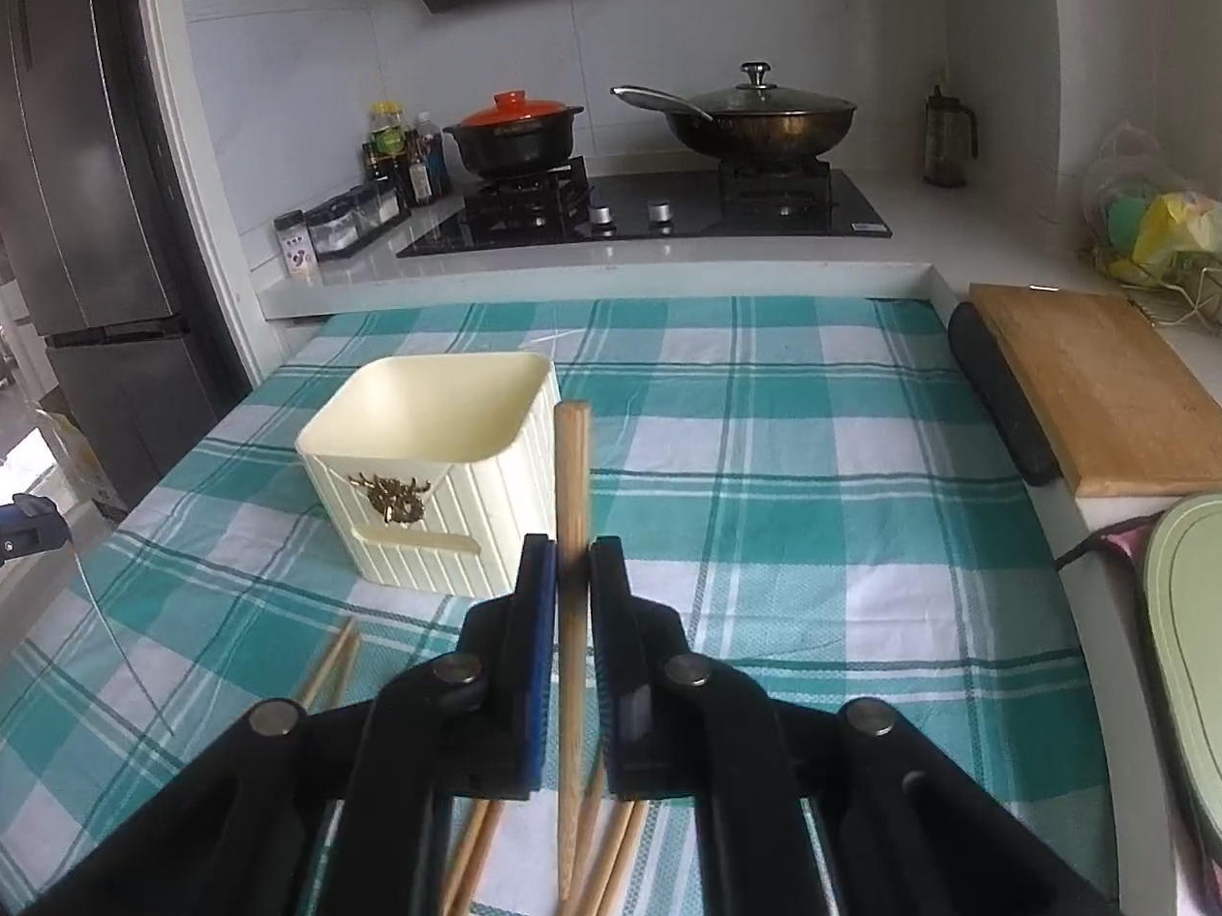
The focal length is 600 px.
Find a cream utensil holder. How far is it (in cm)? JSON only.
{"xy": [462, 419], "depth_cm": 46.3}
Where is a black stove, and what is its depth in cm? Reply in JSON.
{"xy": [559, 205], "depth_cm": 97.2}
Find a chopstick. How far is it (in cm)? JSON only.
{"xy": [478, 835], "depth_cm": 24.7}
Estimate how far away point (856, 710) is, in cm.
6.5
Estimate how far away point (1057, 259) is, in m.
0.59
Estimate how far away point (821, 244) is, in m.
0.71
